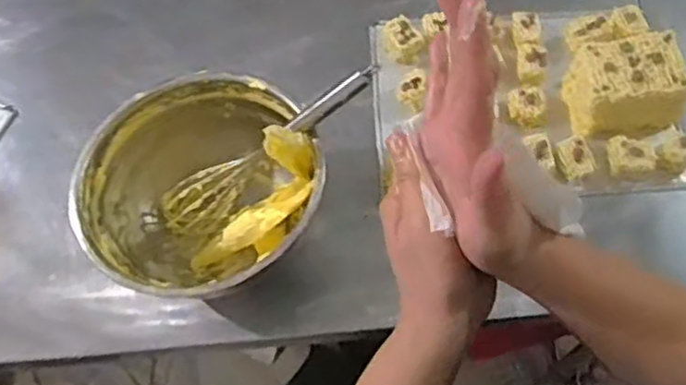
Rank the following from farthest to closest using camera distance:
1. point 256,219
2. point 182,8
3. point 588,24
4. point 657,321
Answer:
point 182,8, point 588,24, point 256,219, point 657,321

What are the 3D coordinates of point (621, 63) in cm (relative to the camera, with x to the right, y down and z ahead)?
(30.8, -14.1, 68.4)

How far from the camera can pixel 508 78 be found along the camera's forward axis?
756 mm

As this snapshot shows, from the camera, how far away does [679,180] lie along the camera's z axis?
0.704 metres

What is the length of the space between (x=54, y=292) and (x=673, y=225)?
0.643m

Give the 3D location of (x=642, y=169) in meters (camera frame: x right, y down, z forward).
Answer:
(0.325, -0.024, 0.685)

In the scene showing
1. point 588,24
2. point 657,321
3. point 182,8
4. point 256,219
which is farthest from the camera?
point 182,8

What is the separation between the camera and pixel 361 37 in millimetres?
802

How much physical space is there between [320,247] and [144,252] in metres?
0.169

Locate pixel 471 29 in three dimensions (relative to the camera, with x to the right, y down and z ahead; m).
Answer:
(0.062, -0.078, 0.305)

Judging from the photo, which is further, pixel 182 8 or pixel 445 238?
pixel 182 8

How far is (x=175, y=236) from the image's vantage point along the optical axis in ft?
2.312

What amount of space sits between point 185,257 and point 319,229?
0.135 metres

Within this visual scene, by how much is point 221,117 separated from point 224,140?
0.081 feet

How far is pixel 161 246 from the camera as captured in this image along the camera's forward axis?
695 millimetres

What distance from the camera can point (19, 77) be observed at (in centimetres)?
81.4

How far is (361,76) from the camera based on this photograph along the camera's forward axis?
57.3 cm

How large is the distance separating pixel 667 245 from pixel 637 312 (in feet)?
1.176

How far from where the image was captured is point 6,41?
83.8cm

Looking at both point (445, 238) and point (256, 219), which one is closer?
point (445, 238)

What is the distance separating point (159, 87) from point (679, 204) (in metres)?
0.561

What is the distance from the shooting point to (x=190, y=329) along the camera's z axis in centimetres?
69.5

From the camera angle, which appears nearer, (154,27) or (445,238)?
(445,238)
